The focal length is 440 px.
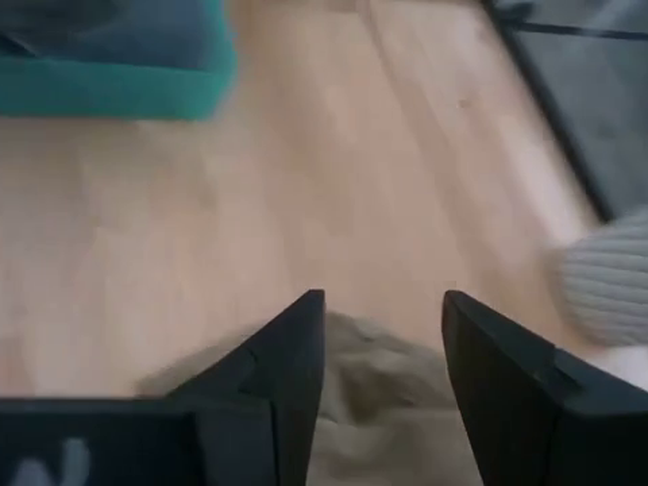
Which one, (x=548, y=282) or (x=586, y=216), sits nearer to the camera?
(x=548, y=282)

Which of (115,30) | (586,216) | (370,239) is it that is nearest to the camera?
(115,30)

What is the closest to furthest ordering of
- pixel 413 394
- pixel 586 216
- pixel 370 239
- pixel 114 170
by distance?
pixel 413 394 < pixel 114 170 < pixel 370 239 < pixel 586 216

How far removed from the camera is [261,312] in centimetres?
35.3

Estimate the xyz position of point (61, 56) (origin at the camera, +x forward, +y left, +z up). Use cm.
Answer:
(28.5, 16.6, 11.8)

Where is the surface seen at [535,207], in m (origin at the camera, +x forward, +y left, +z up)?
(0.522, -0.259, 0.044)

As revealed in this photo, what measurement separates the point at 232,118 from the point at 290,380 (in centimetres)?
38.6

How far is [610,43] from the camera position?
274.3 cm

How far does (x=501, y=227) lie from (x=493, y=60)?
276mm

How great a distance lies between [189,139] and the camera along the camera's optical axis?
0.391m

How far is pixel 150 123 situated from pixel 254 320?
7.56 inches

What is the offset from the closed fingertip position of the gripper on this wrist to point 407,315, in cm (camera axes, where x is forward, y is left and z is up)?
(29.1, -6.0, -4.8)

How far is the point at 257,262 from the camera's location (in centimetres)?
36.8

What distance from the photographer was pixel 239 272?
36.0 cm

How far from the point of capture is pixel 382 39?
541 mm

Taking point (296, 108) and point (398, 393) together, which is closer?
point (398, 393)

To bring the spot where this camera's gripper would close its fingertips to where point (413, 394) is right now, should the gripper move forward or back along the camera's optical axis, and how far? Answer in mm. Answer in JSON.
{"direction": "forward", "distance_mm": 142}

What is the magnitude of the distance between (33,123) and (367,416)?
32.9 cm

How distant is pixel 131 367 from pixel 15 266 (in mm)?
104

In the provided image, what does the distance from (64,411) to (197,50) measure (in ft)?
1.190

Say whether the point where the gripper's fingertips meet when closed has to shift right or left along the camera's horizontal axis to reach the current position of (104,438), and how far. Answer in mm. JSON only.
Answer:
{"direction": "left", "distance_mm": 34}

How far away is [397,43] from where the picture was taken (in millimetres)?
548

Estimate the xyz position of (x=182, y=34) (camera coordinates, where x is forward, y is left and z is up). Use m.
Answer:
(0.341, 0.108, 0.160)

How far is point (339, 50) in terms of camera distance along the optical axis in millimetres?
505

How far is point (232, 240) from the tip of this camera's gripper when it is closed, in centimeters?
27.6

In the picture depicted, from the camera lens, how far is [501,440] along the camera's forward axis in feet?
0.245

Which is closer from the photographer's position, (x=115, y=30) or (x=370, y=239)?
(x=115, y=30)
